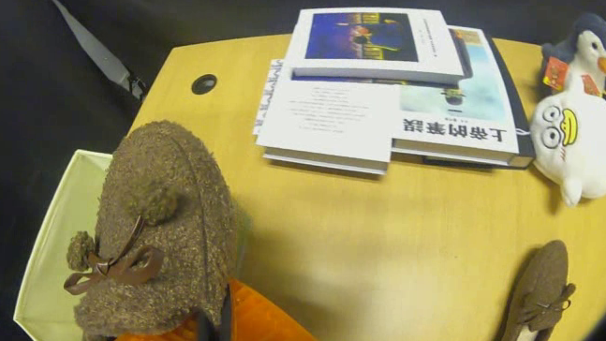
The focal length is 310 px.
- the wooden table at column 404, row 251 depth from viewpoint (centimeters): 36.5
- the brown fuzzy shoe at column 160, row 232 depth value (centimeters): 11.4
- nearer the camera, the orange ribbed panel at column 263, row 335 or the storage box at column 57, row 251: orange ribbed panel
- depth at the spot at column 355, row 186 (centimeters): 42.4
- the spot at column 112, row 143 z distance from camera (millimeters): 897
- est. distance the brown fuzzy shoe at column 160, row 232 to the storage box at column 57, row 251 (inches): 11.9
